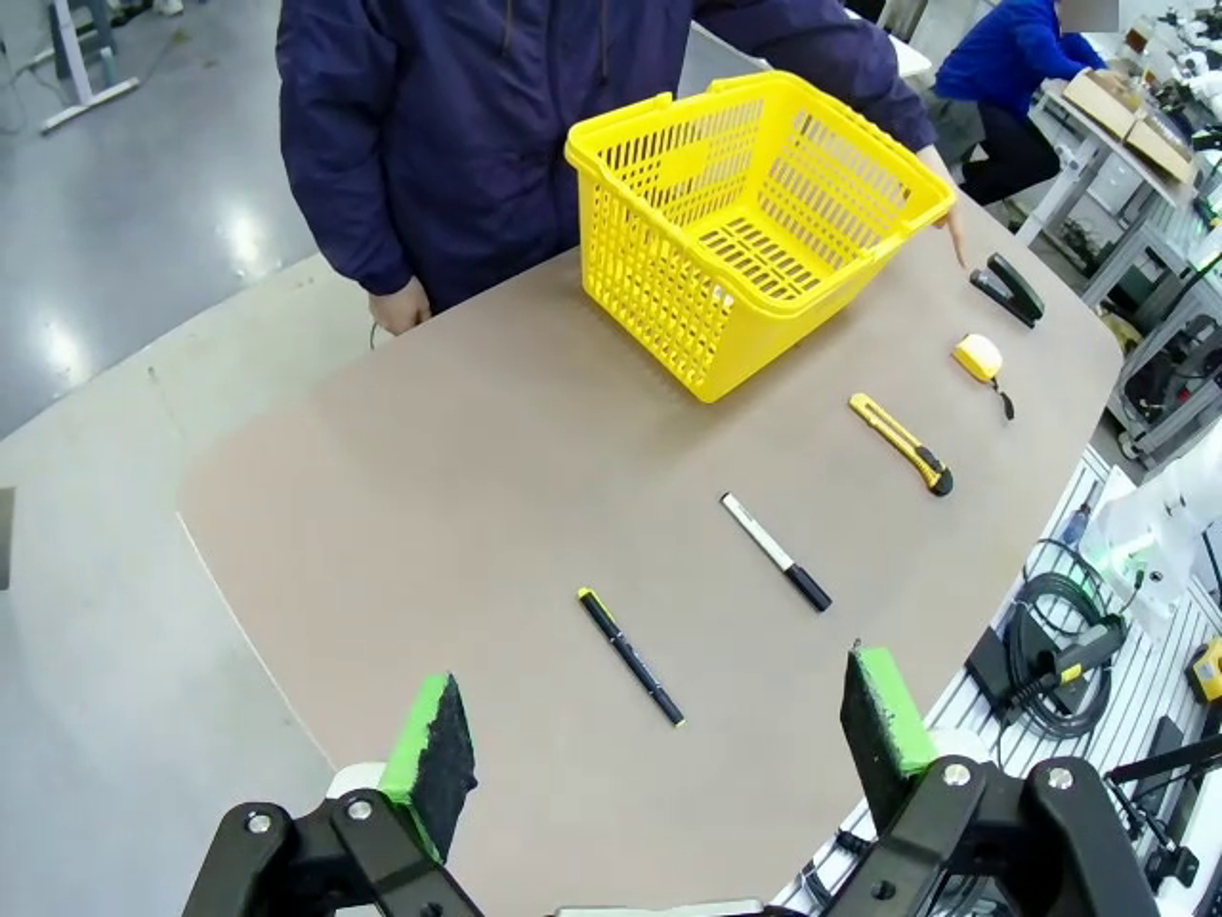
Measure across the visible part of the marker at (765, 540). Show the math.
Real size ≈ 13.7 cm
Edge pixels: (723, 494), (826, 607)
Size in the image = sqrt((826 - 723)^2 + (607 - 494)^2) = 153 px
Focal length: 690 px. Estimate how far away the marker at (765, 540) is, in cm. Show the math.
Depth = focal length * real size / size in the image = 690 * 13.7 / 153 = 61.8 cm
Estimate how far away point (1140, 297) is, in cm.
215.7
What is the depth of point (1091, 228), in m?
2.65
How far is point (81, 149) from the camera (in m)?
1.94
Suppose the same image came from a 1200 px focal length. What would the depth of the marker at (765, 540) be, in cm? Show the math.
Depth = focal length * real size / size in the image = 1200 * 13.7 / 153 = 107.5 cm
